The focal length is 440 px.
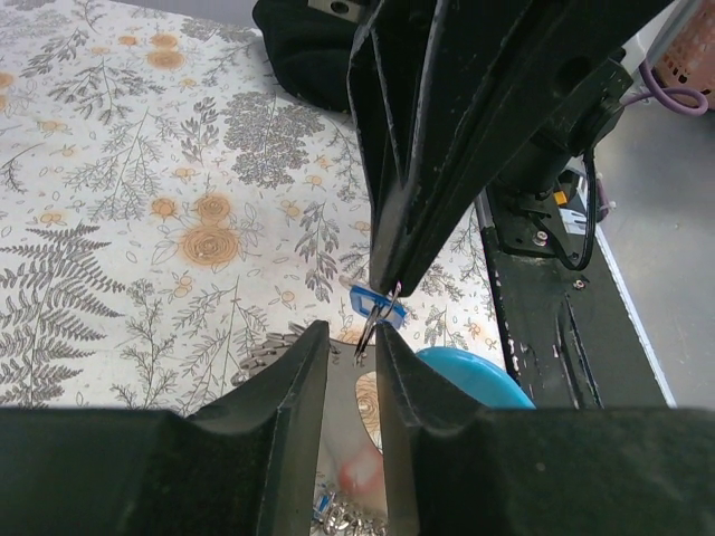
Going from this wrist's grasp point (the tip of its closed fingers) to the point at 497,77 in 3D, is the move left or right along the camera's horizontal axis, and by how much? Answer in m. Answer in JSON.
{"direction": "right", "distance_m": 0.035}

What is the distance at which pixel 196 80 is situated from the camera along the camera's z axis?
470 millimetres

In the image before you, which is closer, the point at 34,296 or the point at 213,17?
the point at 34,296

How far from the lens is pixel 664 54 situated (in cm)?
64.3

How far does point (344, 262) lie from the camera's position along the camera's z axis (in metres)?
0.357

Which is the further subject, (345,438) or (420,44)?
(345,438)

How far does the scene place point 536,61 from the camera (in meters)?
0.094

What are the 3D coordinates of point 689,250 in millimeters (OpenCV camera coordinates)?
(339, -24, 441)

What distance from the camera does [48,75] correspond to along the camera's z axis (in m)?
0.431

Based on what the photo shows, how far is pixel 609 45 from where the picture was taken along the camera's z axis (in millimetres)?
93

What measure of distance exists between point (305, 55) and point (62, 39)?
10.78 inches

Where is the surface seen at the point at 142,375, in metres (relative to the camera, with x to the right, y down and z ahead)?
(-0.137, 0.064, 0.272)

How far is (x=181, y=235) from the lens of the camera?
13.49 inches

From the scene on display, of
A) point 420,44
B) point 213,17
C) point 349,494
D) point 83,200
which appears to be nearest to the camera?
point 420,44

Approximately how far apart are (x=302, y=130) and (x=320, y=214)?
4.78 inches

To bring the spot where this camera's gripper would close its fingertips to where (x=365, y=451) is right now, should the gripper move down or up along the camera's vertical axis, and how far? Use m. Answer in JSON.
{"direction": "down", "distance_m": 0.092}

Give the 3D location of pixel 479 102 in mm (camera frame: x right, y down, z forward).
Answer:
(28, -40, 102)

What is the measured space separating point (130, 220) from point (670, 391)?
1.458ft

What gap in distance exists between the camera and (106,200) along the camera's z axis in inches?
13.78

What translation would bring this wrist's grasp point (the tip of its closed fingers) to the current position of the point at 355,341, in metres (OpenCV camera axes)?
(0.001, 0.030, 0.166)

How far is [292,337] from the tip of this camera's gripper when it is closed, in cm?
16.6

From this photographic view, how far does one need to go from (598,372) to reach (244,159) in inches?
13.94

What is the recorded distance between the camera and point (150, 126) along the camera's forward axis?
41.3 cm

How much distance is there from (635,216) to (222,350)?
0.436m

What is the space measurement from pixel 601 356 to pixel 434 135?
30.8 centimetres

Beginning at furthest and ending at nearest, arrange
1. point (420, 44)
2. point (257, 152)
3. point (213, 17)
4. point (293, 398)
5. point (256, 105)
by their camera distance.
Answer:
point (213, 17) > point (256, 105) > point (257, 152) > point (420, 44) > point (293, 398)

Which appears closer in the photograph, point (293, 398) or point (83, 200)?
point (293, 398)
